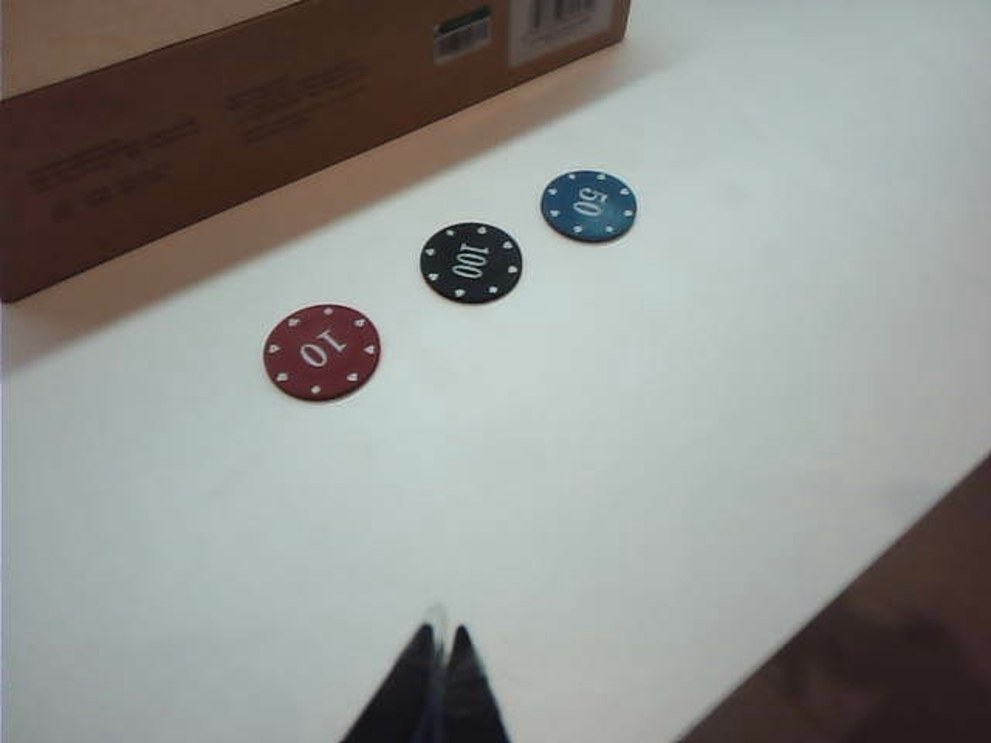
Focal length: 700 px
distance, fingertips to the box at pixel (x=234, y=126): 22.0 centimeters
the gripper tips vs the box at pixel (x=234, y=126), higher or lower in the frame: lower
